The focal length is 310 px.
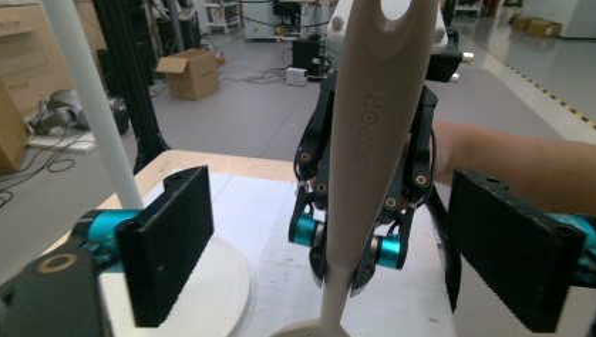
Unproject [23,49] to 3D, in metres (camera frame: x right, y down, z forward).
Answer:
(-2.020, -0.880, 2.269)

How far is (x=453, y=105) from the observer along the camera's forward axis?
2562 millimetres

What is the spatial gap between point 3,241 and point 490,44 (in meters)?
5.53

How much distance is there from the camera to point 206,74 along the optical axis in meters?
2.85

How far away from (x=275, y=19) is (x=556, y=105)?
3.31 metres

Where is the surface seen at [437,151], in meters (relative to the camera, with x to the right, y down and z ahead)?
(0.114, -0.014, 0.252)

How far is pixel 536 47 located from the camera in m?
4.28

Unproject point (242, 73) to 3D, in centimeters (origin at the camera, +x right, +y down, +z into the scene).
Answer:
(-62.3, -107.3, 347.9)

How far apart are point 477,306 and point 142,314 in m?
1.23

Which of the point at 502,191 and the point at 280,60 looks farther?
the point at 280,60

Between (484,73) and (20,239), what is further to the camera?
(484,73)

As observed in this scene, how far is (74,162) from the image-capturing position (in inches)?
73.90

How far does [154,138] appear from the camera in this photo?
1407 millimetres

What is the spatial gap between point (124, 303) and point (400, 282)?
1.131ft

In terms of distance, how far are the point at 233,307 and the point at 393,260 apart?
270mm

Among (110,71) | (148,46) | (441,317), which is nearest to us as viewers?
(441,317)

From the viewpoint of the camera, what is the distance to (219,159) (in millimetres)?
692

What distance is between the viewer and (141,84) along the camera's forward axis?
1289 millimetres

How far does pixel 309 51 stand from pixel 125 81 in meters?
2.14

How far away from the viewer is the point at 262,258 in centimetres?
43.9

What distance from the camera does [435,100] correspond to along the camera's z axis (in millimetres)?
193

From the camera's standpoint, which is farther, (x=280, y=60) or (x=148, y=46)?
(x=280, y=60)

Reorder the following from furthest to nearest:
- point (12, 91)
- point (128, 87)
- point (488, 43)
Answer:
point (488, 43), point (12, 91), point (128, 87)
